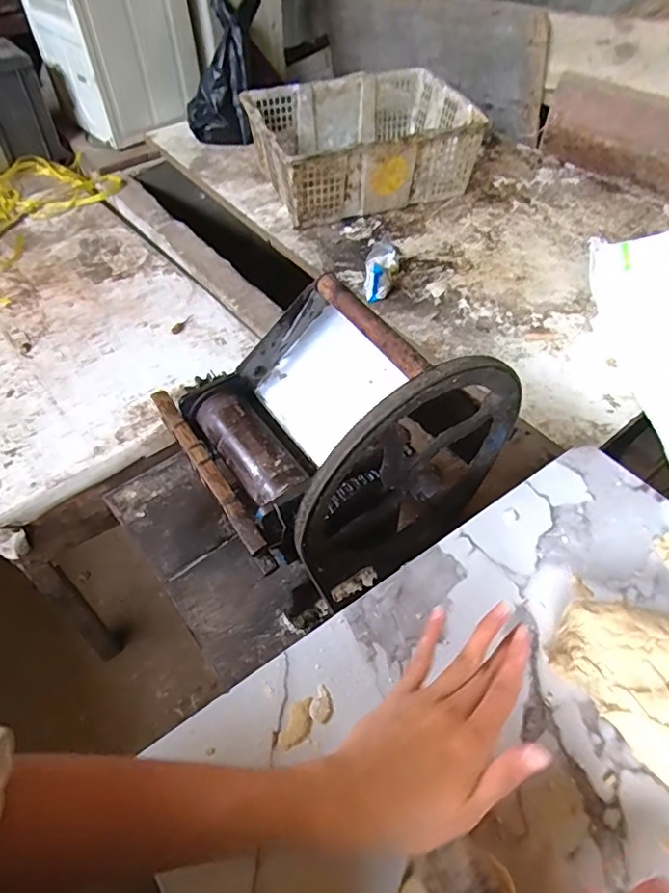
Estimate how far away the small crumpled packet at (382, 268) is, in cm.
104.3
